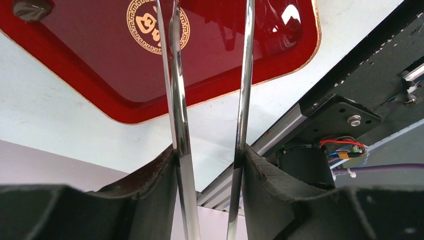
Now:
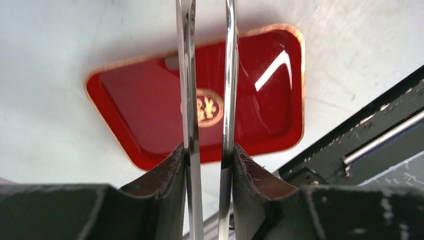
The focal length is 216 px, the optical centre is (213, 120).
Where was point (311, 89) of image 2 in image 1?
out of view
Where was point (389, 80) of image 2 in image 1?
out of view
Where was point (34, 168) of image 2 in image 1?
[32, 134]
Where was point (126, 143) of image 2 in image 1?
[91, 94]
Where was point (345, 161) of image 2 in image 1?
[406, 77]
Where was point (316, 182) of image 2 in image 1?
[357, 117]
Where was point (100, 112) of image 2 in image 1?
[33, 57]
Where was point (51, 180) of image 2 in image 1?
[54, 144]
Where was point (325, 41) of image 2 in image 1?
out of view
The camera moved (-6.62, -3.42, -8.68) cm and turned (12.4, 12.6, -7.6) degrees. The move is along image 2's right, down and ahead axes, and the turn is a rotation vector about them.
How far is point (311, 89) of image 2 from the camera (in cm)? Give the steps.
Match in image 1: out of view, so can't triangulate
Depth by eye ≈ 26.3 cm
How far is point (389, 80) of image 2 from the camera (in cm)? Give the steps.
Match in image 1: out of view, so can't triangulate
Depth by eye ≈ 25.6 cm
